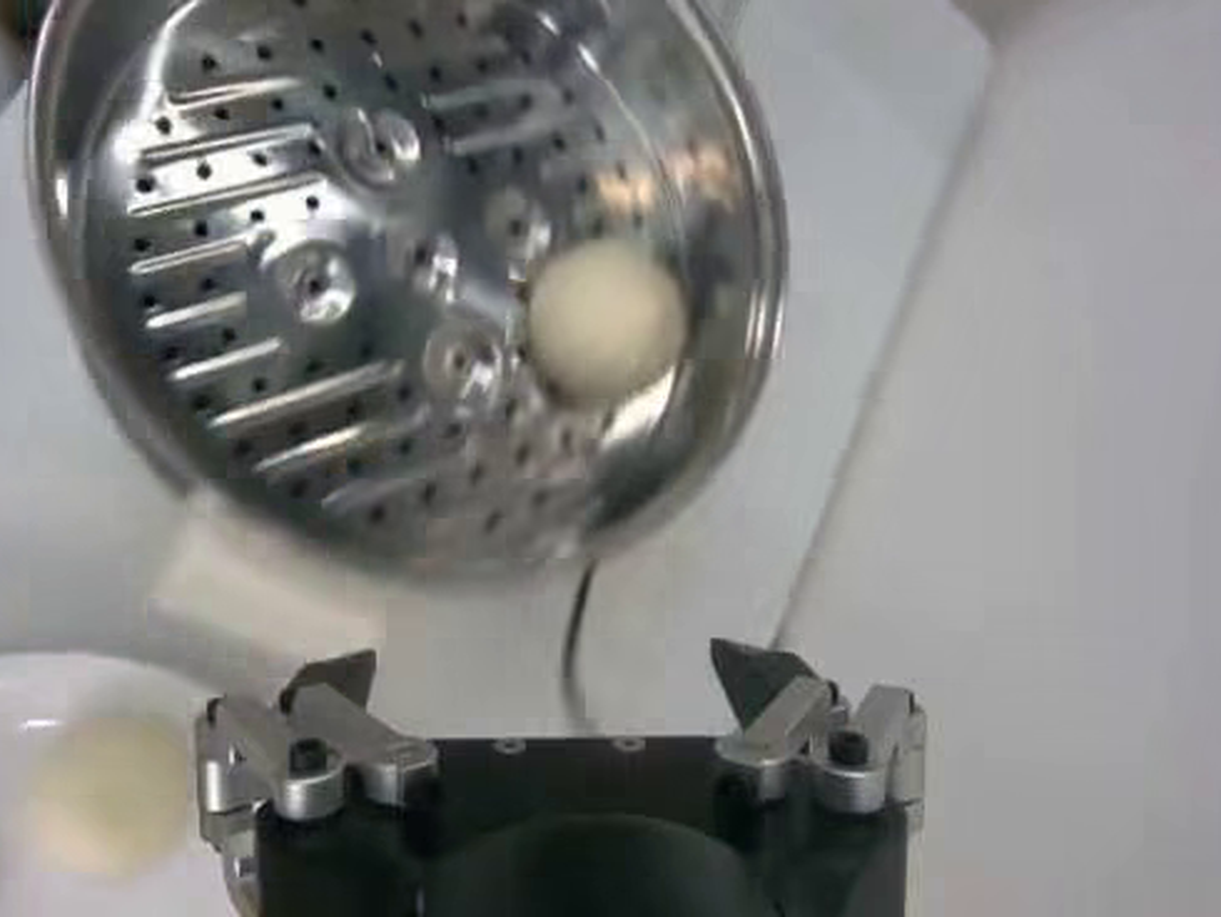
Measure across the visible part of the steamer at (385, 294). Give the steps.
Real span ~ 27.9 cm
Edges: (66, 294), (783, 294)
Apparent span = 783 - 66 = 717 px
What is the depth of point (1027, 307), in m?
0.556
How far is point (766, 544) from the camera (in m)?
0.599
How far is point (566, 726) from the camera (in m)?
0.532
